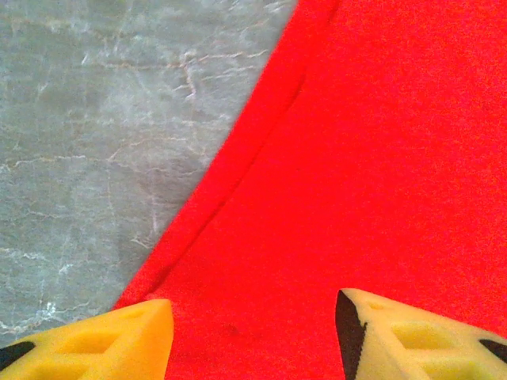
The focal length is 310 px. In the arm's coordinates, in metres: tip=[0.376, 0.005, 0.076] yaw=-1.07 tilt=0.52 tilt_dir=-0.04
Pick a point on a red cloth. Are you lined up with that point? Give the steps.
Red cloth: at (356, 176)
Going straight down, the gripper lands at: (221, 263)
Offset right in the picture ≈ 0.074 m
Offset up in the picture ≈ 0.041 m
Picture right, in the arm's axes = (cos(yaw), sin(yaw)) = (cos(-1.07), sin(-1.07)) = (0.480, -0.877)
Picture up, in the arm's axes = (-sin(yaw), cos(yaw)) = (0.877, 0.480)
Move = offset right · picture right + offset up · picture up = 0.074 · (0.480, -0.877) + 0.041 · (0.877, 0.480) = (0.071, -0.045) m
New position = tip + move = (0.376, 0.005) + (0.071, -0.045) = (0.447, -0.040) m
Length of the move = √(0.071² + (-0.045)²) = 0.084 m
Lined up (within 0.02 m)? 0.084 ≥ 0.02, so no
